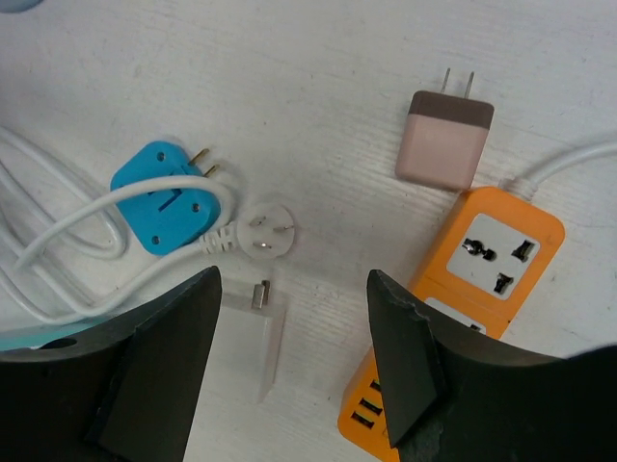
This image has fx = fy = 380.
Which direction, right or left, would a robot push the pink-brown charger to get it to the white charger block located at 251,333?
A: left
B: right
A
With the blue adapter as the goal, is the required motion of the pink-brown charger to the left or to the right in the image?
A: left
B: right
A
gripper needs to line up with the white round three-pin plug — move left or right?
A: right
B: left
B
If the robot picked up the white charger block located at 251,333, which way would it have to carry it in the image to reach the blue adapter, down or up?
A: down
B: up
B
